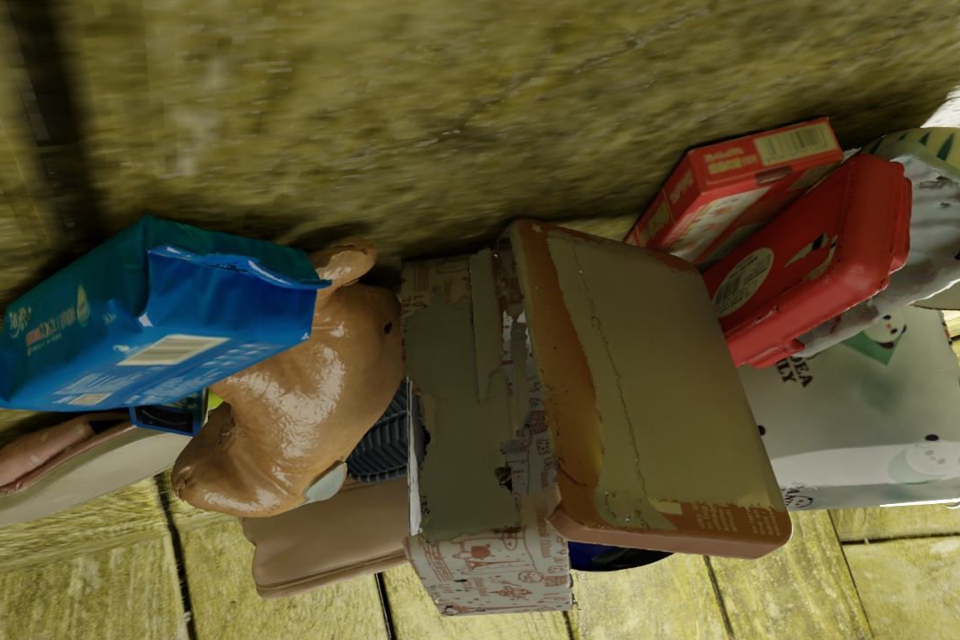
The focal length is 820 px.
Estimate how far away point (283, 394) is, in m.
0.435
